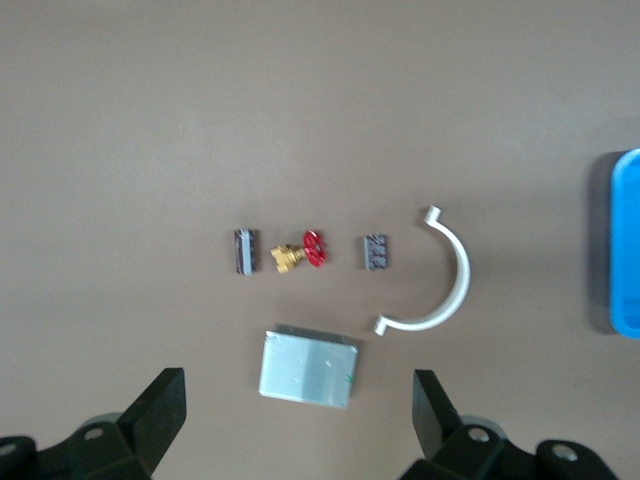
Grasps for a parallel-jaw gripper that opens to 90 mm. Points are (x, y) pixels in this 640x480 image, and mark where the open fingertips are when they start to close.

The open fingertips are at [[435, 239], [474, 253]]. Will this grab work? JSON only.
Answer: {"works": false, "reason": "slips"}

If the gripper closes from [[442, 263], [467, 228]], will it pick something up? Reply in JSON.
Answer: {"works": true}

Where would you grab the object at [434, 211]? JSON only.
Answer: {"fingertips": [[439, 281], [475, 292]]}

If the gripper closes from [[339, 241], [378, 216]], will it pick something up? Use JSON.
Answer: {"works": false, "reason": "misses"}

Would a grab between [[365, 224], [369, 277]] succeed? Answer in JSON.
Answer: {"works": true}

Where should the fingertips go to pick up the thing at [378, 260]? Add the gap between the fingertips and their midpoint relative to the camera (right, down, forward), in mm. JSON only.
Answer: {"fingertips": [[358, 251], [391, 249]], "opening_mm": 47, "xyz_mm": [74, 9, 557]}

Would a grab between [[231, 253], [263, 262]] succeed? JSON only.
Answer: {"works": true}

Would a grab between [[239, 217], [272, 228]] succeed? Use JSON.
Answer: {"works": false, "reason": "slips"}

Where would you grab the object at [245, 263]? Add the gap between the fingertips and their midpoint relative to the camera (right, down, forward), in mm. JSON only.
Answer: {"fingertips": [[231, 250], [262, 250]], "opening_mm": 45, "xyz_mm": [-110, 9, 563]}

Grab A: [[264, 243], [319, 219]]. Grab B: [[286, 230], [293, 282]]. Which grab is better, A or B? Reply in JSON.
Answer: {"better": "B", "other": "slips"}

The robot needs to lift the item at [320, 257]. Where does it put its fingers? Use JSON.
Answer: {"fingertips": [[296, 238], [303, 266]]}

